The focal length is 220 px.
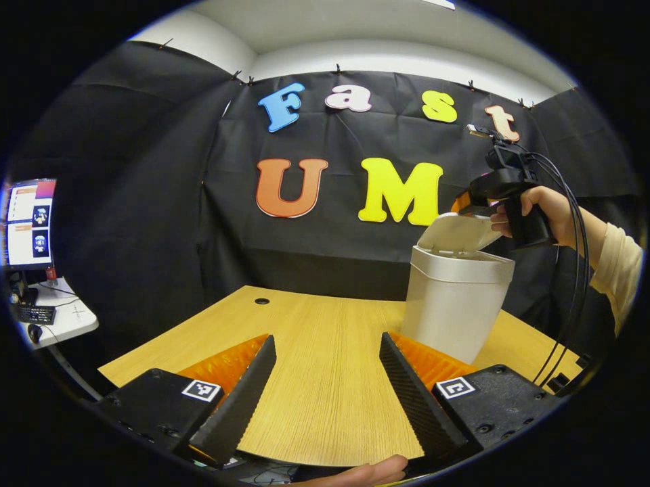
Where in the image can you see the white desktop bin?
[456,308]

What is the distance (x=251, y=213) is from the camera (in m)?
0.83

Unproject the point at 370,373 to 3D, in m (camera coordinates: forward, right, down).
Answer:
(0.358, 0.089, 0.299)

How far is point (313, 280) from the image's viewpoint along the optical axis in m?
0.82

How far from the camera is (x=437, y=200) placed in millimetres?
781

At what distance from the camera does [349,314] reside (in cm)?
66.0

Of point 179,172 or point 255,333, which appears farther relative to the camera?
point 179,172

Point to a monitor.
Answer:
(28, 223)

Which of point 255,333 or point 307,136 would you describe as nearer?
point 255,333

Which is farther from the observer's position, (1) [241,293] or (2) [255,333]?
(1) [241,293]

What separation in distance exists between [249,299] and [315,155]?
0.68 m

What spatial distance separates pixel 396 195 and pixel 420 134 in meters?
0.38

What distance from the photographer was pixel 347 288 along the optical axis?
808 millimetres

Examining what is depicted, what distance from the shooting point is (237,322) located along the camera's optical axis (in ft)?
1.77

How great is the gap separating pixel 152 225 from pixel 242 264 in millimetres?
436

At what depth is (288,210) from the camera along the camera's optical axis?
0.83 meters

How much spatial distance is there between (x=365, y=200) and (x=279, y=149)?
43.3 centimetres

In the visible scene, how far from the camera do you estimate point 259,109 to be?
0.81 metres

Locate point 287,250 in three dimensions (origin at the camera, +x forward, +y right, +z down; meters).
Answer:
(0.816, -0.143, 0.030)

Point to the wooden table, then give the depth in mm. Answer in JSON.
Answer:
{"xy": [312, 352], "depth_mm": 440}
